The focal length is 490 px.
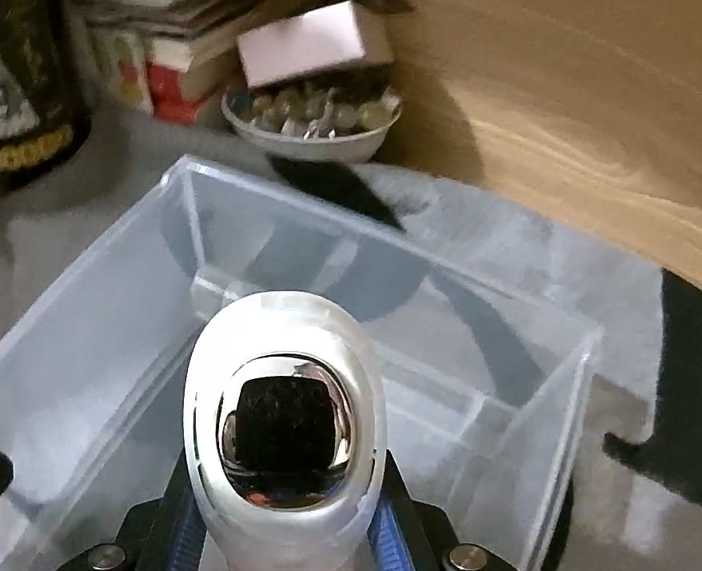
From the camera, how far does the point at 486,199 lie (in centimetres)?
29.6

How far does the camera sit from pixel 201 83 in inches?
10.50

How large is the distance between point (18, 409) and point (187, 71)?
0.205 metres

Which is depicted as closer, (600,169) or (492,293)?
(492,293)

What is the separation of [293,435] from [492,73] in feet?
0.923

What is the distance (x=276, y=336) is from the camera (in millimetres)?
95

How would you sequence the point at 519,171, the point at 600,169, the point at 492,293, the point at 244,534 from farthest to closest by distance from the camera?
the point at 519,171, the point at 600,169, the point at 492,293, the point at 244,534

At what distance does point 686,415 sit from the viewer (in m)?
0.216

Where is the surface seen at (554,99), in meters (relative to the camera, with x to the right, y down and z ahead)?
(0.133, -0.121, 0.283)

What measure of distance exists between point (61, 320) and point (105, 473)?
0.069m

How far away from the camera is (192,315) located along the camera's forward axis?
0.216 meters

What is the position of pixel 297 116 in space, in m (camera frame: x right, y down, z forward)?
(-0.028, -0.095, 0.264)

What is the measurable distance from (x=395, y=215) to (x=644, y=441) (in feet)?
0.591

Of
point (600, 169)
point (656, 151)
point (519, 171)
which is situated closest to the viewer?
point (656, 151)

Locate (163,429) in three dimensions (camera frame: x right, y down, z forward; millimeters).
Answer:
(-75, 57, 182)

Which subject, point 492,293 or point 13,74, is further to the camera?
point 13,74

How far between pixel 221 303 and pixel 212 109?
135mm

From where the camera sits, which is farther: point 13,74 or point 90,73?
point 90,73

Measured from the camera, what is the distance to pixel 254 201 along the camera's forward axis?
0.175m

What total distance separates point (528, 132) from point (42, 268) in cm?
30.9

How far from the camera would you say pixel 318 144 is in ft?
0.861

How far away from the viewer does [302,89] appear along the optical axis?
273mm

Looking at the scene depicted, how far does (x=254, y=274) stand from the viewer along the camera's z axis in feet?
0.670
